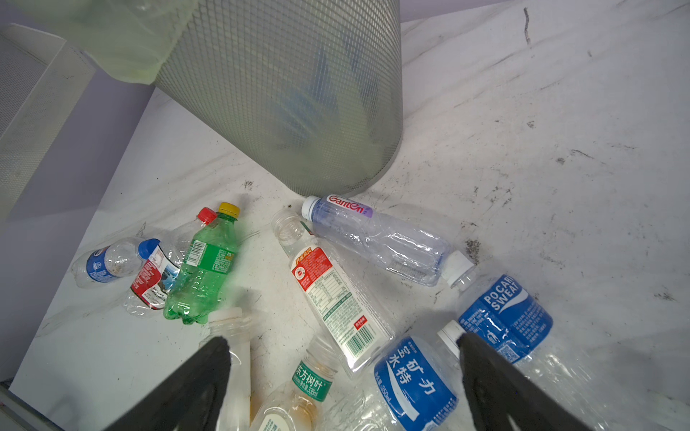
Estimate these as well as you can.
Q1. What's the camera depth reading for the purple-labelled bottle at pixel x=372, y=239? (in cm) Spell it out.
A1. Twenty-seven centimetres

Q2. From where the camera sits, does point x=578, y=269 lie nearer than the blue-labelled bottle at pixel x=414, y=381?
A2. Nope

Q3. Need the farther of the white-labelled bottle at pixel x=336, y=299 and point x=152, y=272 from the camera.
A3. Point x=152, y=272

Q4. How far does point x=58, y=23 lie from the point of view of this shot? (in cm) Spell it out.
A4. Twelve centimetres

